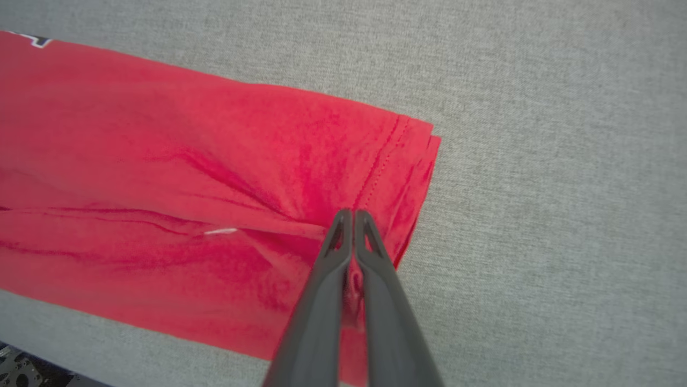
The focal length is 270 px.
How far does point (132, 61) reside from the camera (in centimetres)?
14.2

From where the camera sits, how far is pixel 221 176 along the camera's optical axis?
0.131 meters

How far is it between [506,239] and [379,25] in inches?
4.97

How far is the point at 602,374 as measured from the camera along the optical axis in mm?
118

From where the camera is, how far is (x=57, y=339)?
0.141 m

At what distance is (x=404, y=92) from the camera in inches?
5.27

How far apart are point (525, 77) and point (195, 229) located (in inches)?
7.22

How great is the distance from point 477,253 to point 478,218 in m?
0.017

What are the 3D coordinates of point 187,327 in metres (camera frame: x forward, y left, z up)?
(0.132, 0.079, -0.069)

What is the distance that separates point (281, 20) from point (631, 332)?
0.784 feet

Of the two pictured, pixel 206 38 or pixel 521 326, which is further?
pixel 206 38

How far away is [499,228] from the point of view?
126 mm

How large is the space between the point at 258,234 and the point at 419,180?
0.082 metres

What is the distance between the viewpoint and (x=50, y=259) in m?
0.136

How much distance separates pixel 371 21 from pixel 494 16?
0.065 m

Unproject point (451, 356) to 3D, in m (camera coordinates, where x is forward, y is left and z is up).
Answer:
(0.124, -0.052, -0.079)

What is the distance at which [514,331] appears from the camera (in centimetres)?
12.2

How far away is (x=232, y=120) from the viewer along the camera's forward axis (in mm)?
130

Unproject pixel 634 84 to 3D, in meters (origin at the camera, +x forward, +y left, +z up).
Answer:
(0.128, -0.152, 0.056)
